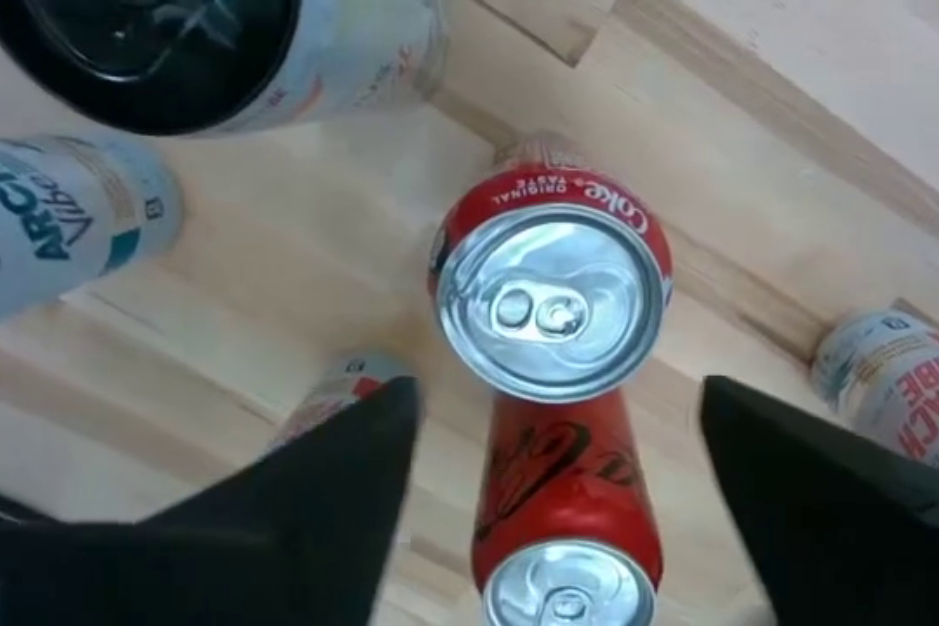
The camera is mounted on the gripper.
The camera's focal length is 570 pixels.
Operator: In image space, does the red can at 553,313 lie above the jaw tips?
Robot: Yes.
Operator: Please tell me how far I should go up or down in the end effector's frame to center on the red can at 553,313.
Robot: Up: 0.7 cm.
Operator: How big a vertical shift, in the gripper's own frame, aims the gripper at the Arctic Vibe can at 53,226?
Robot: Up: 1.6 cm.
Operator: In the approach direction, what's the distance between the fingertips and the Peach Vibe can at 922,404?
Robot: ~8.2 cm.
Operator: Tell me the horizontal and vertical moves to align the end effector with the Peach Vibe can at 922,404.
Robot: Right: 13.6 cm, then down: 4.8 cm.
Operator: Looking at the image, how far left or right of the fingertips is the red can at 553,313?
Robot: Left: 0.2 cm.
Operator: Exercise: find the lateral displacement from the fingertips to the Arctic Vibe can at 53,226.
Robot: Left: 16.4 cm.
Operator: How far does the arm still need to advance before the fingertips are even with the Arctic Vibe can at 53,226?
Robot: ~8.6 cm.
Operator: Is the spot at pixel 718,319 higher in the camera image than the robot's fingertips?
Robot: Yes.
